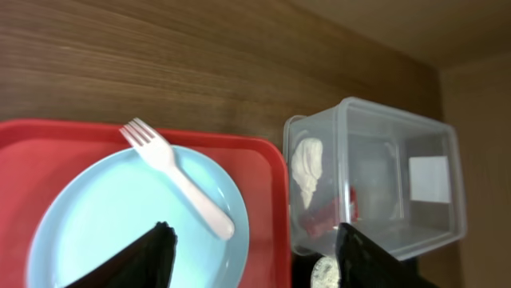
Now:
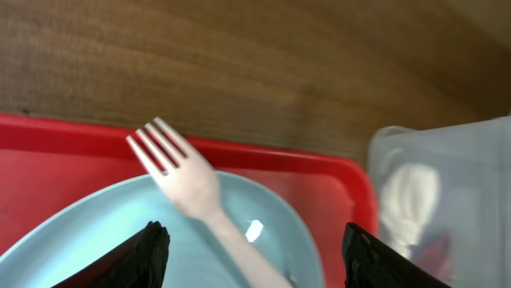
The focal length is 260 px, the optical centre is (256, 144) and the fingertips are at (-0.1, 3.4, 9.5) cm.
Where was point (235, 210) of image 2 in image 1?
[186, 168]
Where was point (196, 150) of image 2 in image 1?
[160, 134]
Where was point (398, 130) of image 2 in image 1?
[298, 117]
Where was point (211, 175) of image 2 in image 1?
[169, 148]
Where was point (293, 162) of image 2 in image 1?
[225, 141]
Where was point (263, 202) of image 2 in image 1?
[205, 164]
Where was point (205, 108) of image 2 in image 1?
[164, 111]
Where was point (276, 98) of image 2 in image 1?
[211, 102]
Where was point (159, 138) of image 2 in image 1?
[137, 128]
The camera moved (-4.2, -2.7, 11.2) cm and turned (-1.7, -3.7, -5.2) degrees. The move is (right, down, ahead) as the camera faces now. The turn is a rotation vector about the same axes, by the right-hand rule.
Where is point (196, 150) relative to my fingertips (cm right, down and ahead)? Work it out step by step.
Same point in image 1: (160, 134)
Lens distortion: small
Without the rotation = (160, 134) rotated by (1.7, 3.7, 5.2) degrees = (180, 119)
Shift in y = 119 - 150 = -31 px
Pixels from centre = 119 - 144 = -25 px
Depth = (focal length * move down - pixels from centre * move ahead) / shift = (260 * (-2.7) - (-25) * 11.2) / (-31) = (-702 - (-280)) / (-31) = -422 / (-31) = 13.6 cm
Right of the camera = (x - centre x) * depth / focal length = (196 - 256) * 13.6 / 260 = -3.1 cm
Down from the camera = (y - centre y) * depth / focal length = (150 - 144) * 13.6 / 260 = 0.3 cm
Offset = (right, down, depth) - fingertips = (-3.1, 0.3, 13.6) - (-0.1, 3.4, 9.5) = (-3.0, -3.1, 4.1) cm
Would closing now pinch that exact spot? no
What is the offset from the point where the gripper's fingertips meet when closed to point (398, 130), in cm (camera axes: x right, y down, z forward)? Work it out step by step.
Same point in image 1: (298, 117)
Lens distortion: small
Without the rotation = (298, 117) rotated by (1.7, 3.7, 5.2) degrees = (318, 114)
Shift in x = 318 - 398 = -80 px
Pixels from centre = 318 - 256 = 62 px
Depth = (focal length * move right - pixels from centre * move ahead) / shift = (260 * (-4.2) - 62 * 11.2) / (-80) = (-1092 - 694.4) / (-80) = -1786.4 / (-80) = 22.3 cm
Right of the camera = (x - centre x) * depth / focal length = (398 - 256) * 22.3 / 260 = 12.2 cm
Down from the camera = (y - centre y) * depth / focal length = (130 - 144) * 22.3 / 260 = -1.2 cm
Offset = (right, down, depth) - fingertips = (12.2, -1.2, 22.3) - (-0.1, 3.4, 9.5) = (12.3, -4.6, 12.8) cm
Would closing now pinch that exact spot? no
